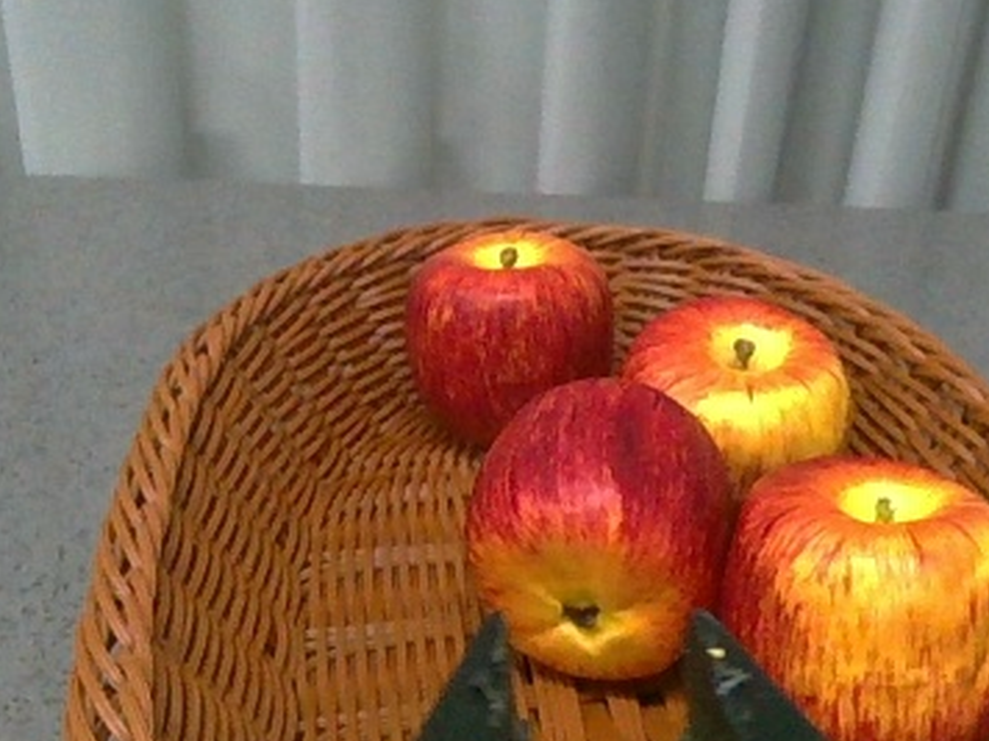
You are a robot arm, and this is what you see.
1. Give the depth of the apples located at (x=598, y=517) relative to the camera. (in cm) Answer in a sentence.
The range from the camera to the apples located at (x=598, y=517) is 25.6 cm.
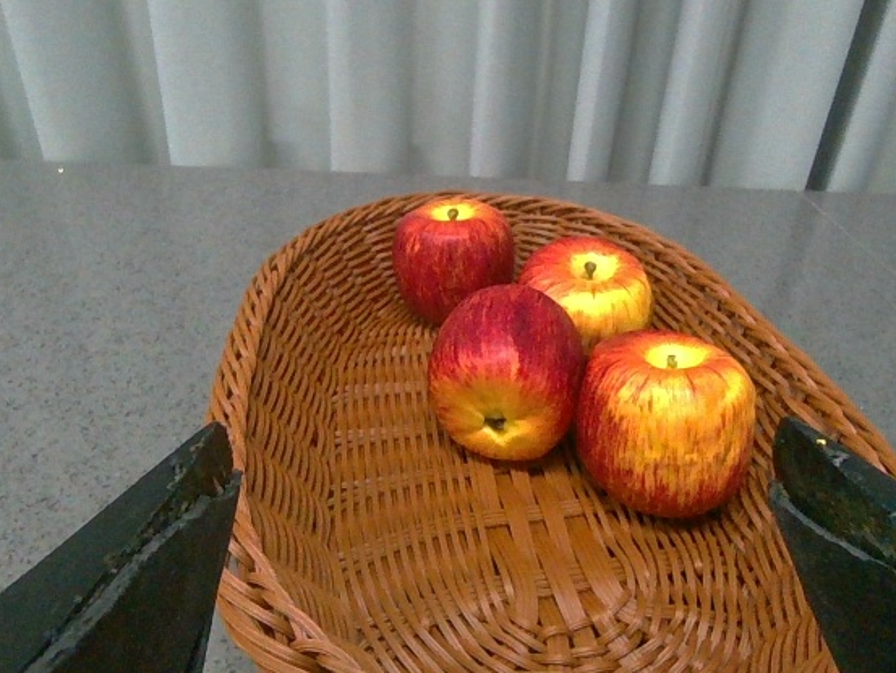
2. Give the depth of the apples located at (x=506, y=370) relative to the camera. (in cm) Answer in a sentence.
The range from the camera to the apples located at (x=506, y=370) is 25.7 cm.
